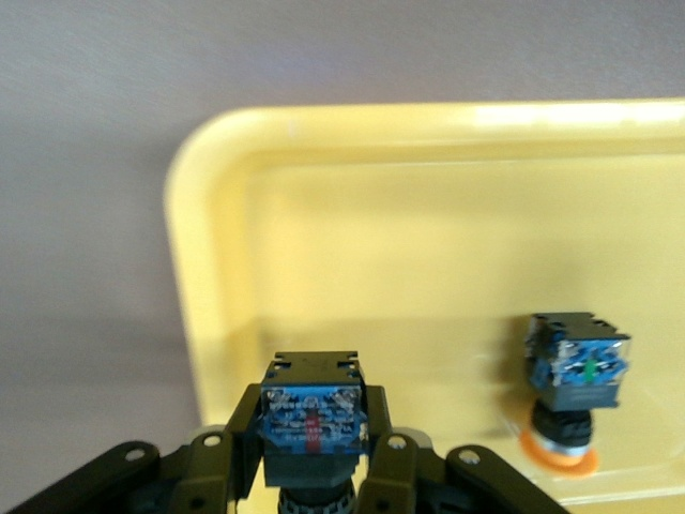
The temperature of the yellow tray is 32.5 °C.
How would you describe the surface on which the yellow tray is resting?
A plain grey surface
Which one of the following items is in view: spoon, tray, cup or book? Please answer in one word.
Tray
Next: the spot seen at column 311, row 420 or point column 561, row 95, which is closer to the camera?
The spot seen at column 311, row 420.
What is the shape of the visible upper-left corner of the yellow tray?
Rounded
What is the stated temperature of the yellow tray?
32.5 °C
